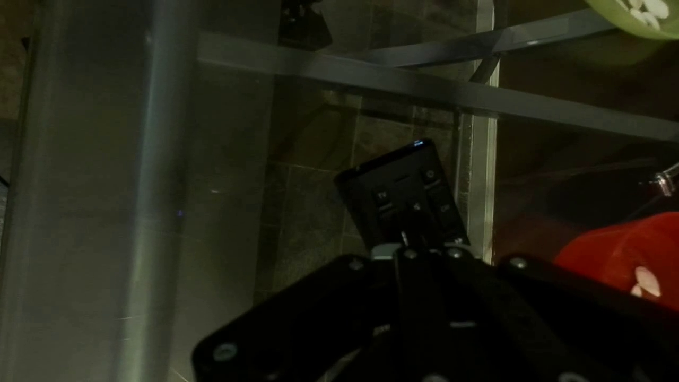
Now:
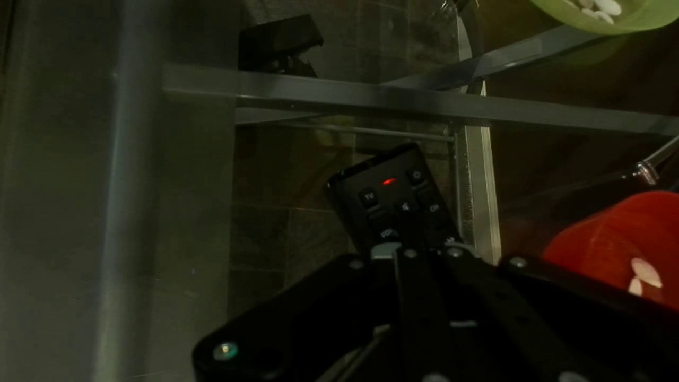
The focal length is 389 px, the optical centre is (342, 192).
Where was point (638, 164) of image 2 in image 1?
[658, 175]
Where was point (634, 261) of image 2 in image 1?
[638, 269]
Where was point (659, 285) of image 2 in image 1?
[657, 294]
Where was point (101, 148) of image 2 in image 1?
[134, 119]
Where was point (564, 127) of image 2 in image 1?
[590, 129]
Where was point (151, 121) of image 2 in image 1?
[185, 93]
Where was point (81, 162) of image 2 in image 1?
[114, 132]
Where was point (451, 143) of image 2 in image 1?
[457, 113]
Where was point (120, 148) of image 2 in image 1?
[153, 120]
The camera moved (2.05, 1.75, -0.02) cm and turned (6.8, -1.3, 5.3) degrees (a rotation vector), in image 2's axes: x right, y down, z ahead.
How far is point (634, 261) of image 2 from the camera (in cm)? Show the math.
In image 1: (638, 269)
Lens distortion: small
Without the rotation = (638, 269) rotated by (-6.8, 1.3, -5.3) degrees = (669, 290)
Shift in x = 669 − 634 = 35 px
Pixels from centre = 669 − 342 = 327 px
Depth = (focal length × move right − pixels from centre × move ahead) / shift = (389 × 2.05 − 327 × (-0.02)) / 35 = (797.45 − (-6.54)) / 35 = 803.99 / 35 = 23.0 cm
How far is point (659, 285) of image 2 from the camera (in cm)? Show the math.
In image 1: (657, 294)
Lens distortion: small
Without the rotation = (657, 294) rotated by (-6.8, 1.3, -5.3) degrees = (694, 315)
Shift in x = 694 − 659 = 35 px
Pixels from centre = 694 − 342 = 352 px
Depth = (focal length × move right − pixels from centre × move ahead) / shift = (389 × 2.05 − 352 × (-0.02)) / 35 = (797.45 − (-7.04)) / 35 = 804.49 / 35 = 23.0 cm
